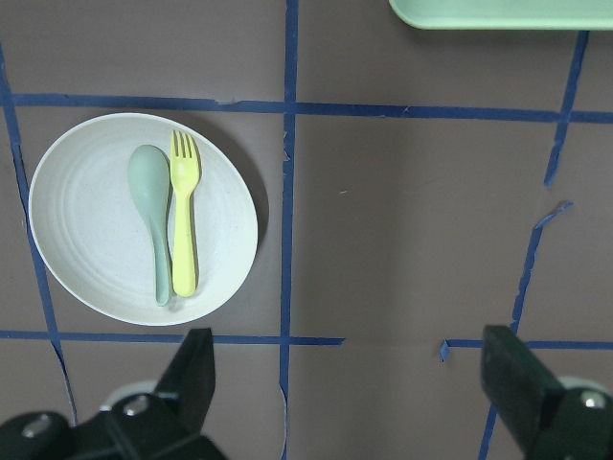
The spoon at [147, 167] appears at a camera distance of 39.0 centimetres.
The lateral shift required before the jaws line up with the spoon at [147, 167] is 16.2 centimetres left.
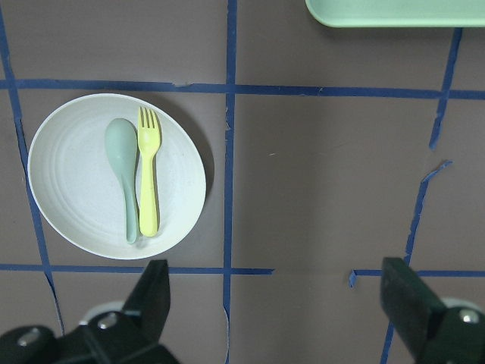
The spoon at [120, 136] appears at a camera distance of 39.5 centimetres.
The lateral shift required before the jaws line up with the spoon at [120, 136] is 16.0 centimetres left.
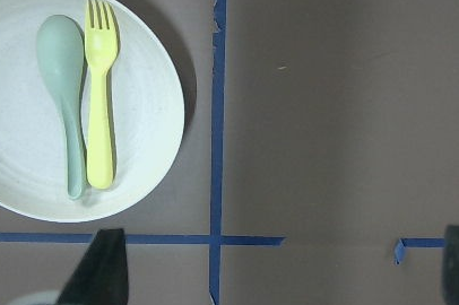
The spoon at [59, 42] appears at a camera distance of 40.3 centimetres.
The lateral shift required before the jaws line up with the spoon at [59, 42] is 15.9 centimetres left.
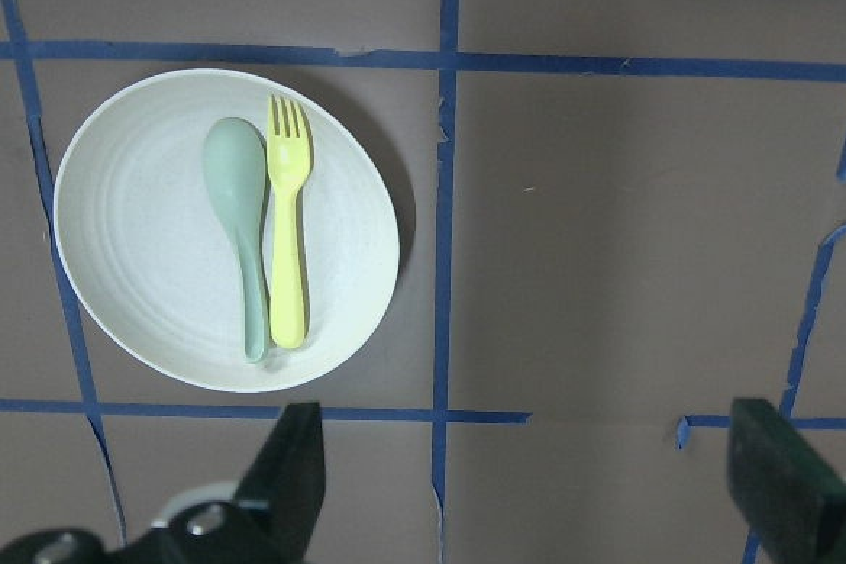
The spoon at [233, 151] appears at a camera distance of 38.9 centimetres.
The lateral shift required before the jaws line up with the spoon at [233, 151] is 15.6 centimetres left.
